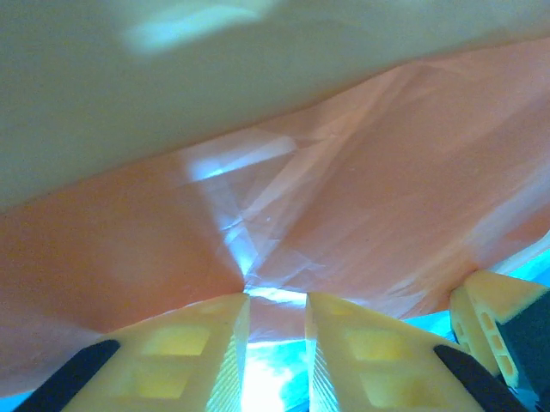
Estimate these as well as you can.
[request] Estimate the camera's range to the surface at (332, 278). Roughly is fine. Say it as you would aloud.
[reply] eleven centimetres
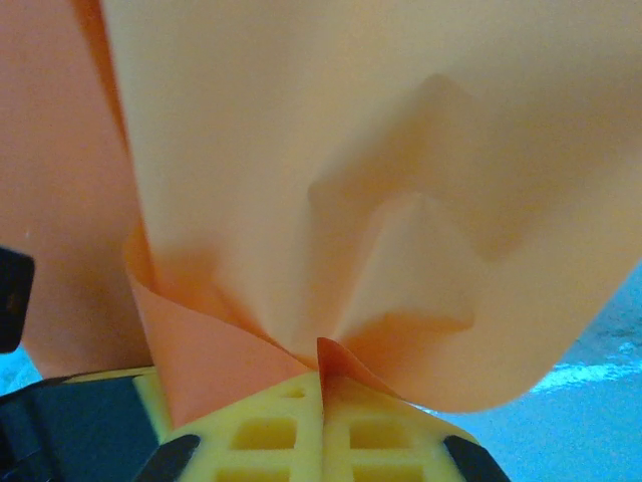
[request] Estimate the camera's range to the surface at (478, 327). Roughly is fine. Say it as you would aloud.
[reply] twelve centimetres
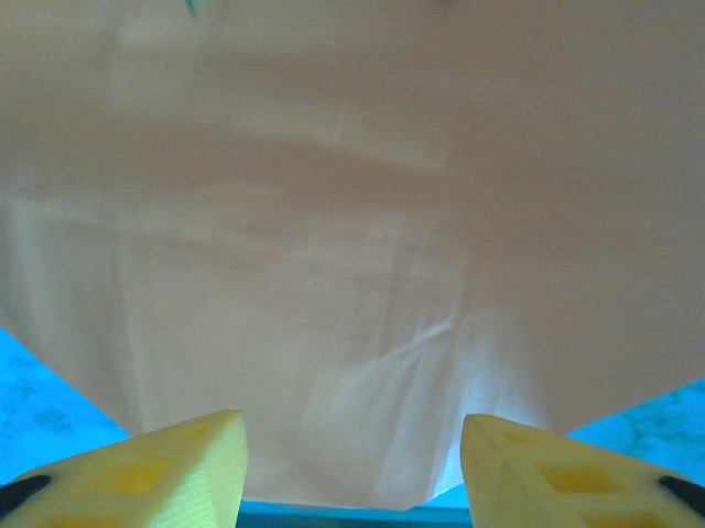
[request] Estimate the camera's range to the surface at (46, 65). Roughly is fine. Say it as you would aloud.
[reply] eleven centimetres
